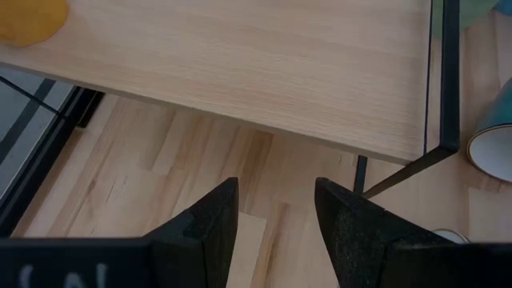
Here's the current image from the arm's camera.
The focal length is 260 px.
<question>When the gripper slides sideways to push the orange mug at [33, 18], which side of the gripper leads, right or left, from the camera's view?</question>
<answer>Left.</answer>
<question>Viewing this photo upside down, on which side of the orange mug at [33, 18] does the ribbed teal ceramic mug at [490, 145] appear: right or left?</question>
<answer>Left.</answer>
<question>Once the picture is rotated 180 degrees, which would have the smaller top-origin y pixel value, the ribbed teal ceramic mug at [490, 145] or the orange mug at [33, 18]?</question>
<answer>The ribbed teal ceramic mug.</answer>
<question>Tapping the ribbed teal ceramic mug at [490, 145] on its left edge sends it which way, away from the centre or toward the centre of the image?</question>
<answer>Away from the centre.</answer>
